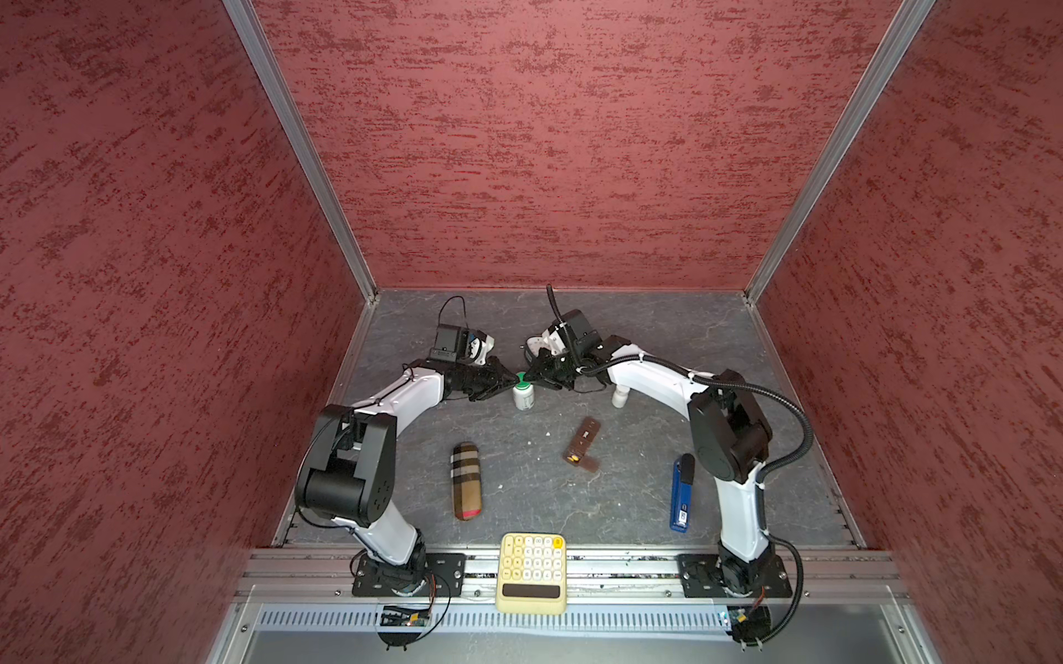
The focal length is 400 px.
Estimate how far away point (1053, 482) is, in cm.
53.1
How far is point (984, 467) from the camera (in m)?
0.61
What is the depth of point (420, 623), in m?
0.73
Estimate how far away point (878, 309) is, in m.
0.81
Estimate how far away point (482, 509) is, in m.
0.83
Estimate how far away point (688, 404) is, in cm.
53.5
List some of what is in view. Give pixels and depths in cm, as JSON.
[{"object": "yellow calculator", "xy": [532, 574], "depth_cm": 74.0}, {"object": "white slotted cable duct", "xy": [271, 618], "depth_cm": 72.3}, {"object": "aluminium front rail", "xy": [269, 576], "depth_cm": 77.7}, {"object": "plaid glasses case", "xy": [466, 456], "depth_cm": 87.4}]
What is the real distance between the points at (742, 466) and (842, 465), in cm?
57.0
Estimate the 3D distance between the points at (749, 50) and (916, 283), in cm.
53.2
